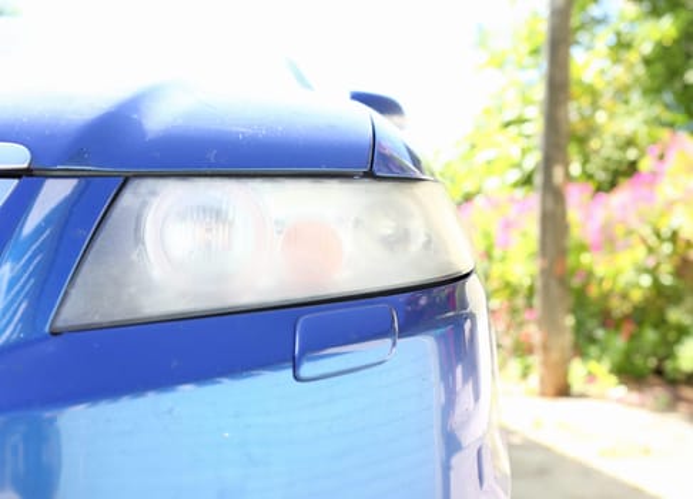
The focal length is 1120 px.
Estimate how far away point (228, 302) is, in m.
1.222
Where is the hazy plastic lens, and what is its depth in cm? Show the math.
Pixel: (258, 247)
Endpoints: (79, 267), (458, 224)
Size in pixels = √((458 − 79)² + (267 − 224)²) = 381 px
Real size ≈ 43.0 cm
Depth = focal length × real size / size in pixels = 1120 × 43.0 / 381 = 126.4 cm
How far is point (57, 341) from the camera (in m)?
1.129
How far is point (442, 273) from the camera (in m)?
1.396
